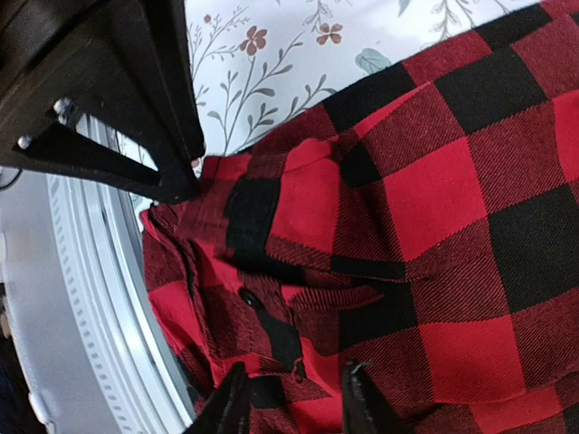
Out of the spot at pixel [364, 254] and the spot at pixel [296, 62], the one further from the camera is the spot at pixel [296, 62].
Out of the spot at pixel [270, 18] and the spot at pixel [515, 114], the one further from the camera is the spot at pixel [270, 18].
Out of the spot at pixel [517, 334] and the spot at pixel [211, 385], the one further from the camera is the spot at pixel [211, 385].
The spot at pixel [386, 168] lies at roughly 11.6 centimetres from the camera.
